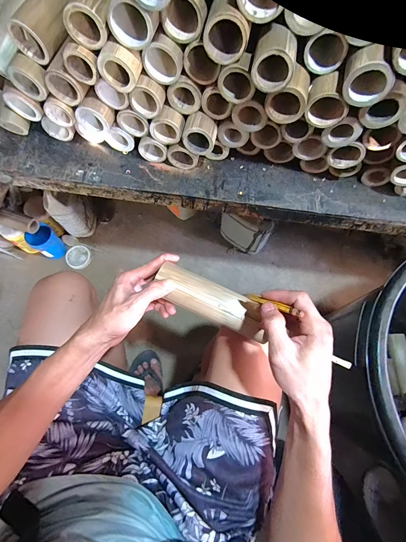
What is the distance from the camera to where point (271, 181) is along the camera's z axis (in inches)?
20.68

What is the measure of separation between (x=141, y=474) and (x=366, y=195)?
61.9cm

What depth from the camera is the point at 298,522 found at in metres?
0.29

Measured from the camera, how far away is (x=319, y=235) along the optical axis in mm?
1022

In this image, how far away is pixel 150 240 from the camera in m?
1.06

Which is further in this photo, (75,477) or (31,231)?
(31,231)

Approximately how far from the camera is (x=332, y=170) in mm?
512

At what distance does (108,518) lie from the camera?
335mm

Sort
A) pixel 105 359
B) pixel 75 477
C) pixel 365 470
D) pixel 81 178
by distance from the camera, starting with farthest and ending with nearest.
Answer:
pixel 365 470
pixel 105 359
pixel 81 178
pixel 75 477

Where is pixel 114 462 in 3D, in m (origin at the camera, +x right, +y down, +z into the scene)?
(-0.131, 0.285, 0.403)

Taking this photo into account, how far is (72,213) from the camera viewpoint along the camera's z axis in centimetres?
88.4

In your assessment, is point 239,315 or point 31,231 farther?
point 31,231

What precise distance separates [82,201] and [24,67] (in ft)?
1.83

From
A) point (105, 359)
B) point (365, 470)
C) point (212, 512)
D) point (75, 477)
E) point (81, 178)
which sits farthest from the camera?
point (365, 470)

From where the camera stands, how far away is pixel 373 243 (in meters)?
0.99

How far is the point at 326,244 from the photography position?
102.2cm

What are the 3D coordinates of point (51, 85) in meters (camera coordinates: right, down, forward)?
(-0.237, -0.289, 0.424)

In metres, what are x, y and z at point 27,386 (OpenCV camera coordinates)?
(-0.210, 0.138, 0.324)

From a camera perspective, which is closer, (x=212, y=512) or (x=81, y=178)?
(x=212, y=512)

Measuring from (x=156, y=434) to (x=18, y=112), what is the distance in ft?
2.00

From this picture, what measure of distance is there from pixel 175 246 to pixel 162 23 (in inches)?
29.16

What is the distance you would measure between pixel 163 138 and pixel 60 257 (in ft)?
2.39

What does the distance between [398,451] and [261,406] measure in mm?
203
